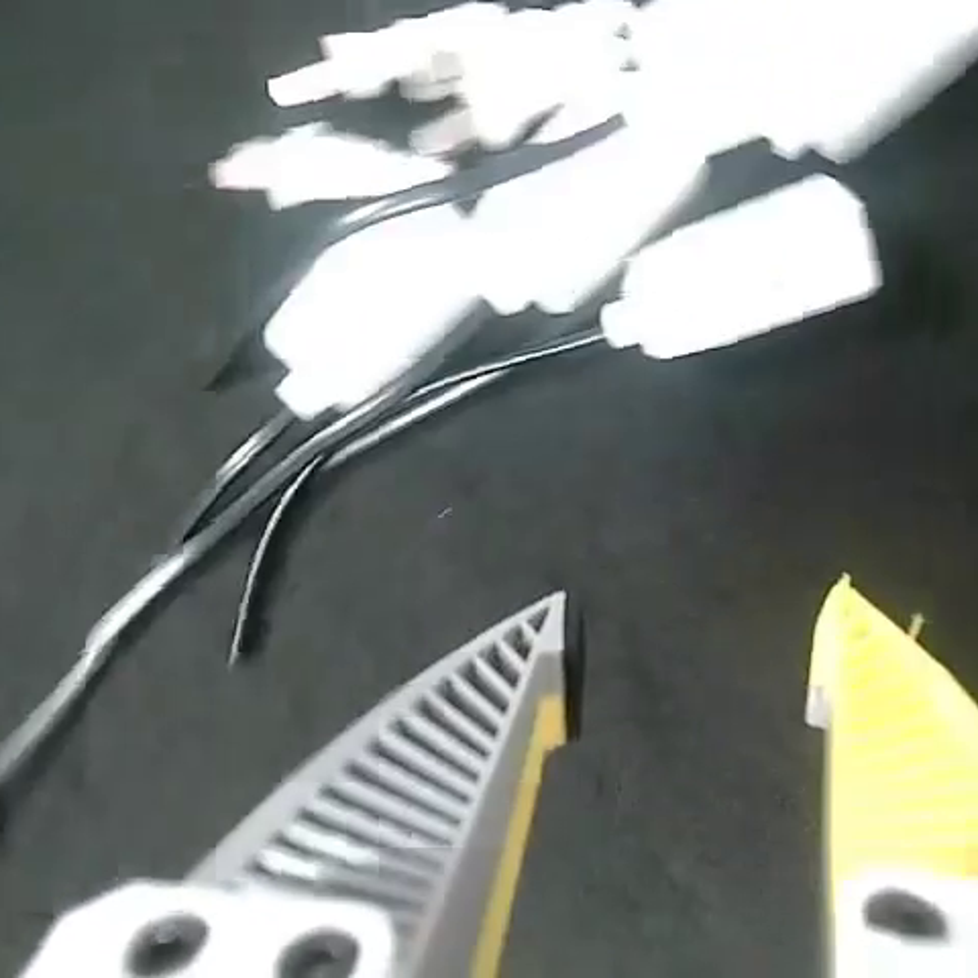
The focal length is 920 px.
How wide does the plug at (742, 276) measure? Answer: 2.7 centimeters.
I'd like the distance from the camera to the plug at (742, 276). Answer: 19.5 centimeters.
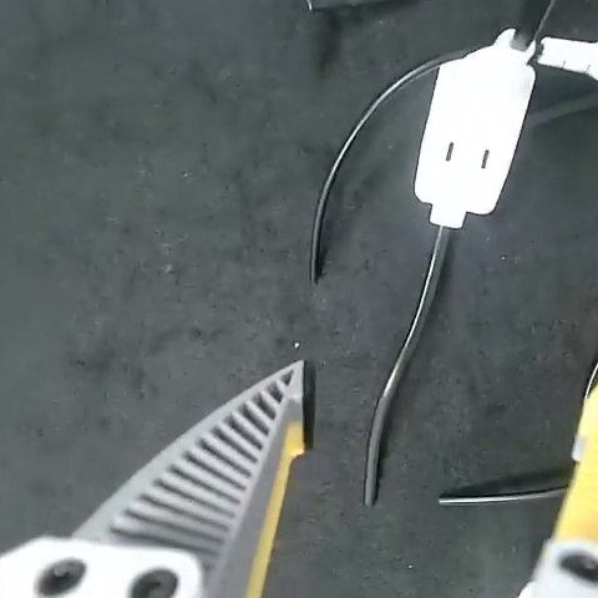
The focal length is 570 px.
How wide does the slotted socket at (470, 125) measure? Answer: 3.1 centimeters.
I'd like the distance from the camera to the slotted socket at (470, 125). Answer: 18.5 centimeters.
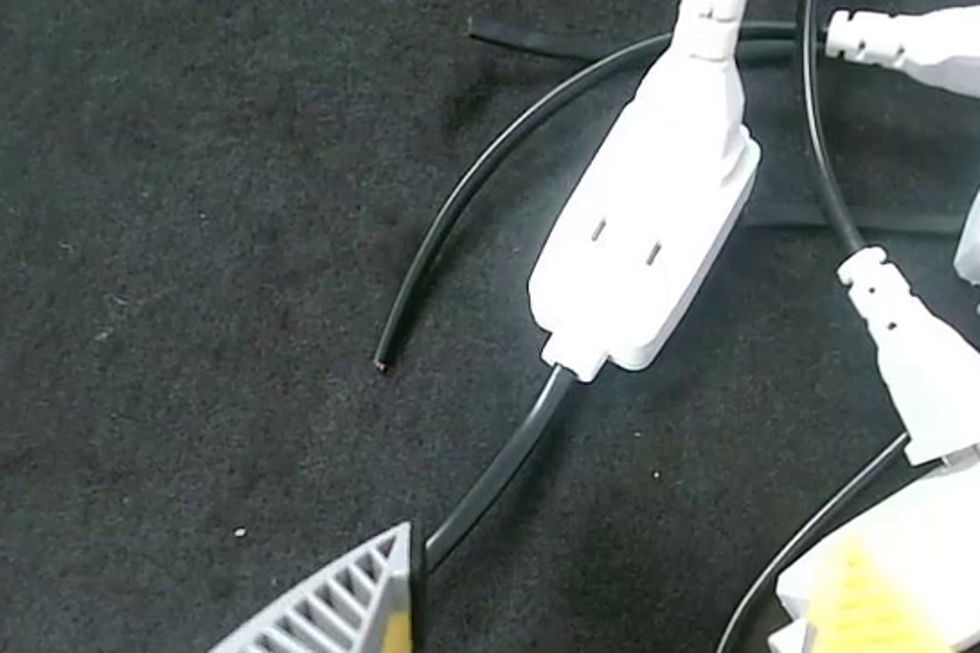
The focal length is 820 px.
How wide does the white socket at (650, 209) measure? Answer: 3.0 centimeters.
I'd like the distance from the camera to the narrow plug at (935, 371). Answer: 14.2 centimeters.
